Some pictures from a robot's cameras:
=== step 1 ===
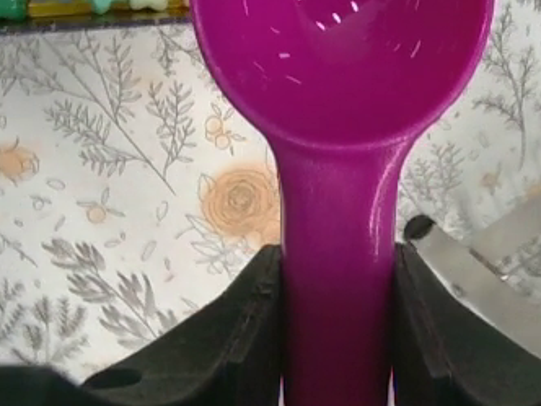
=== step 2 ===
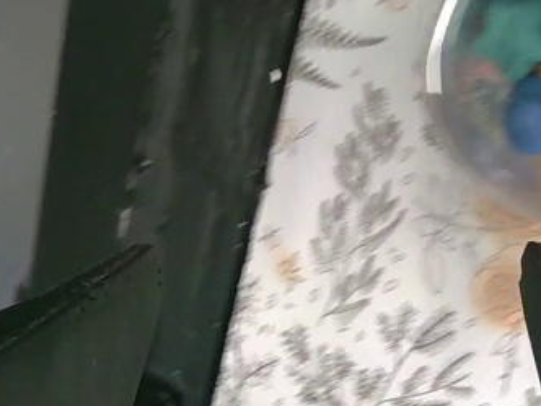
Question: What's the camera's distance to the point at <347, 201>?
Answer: about 27.6 centimetres

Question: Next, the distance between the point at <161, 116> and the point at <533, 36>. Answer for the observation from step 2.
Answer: about 19.2 centimetres

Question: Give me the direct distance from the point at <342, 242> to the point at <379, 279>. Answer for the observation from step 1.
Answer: about 1.0 centimetres

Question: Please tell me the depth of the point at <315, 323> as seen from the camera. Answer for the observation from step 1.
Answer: about 12.0 centimetres

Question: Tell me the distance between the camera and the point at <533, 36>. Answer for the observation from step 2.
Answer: about 16.4 centimetres

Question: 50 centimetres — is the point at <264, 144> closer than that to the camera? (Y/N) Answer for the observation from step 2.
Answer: Y

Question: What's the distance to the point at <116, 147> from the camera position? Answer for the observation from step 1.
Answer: about 34.0 centimetres

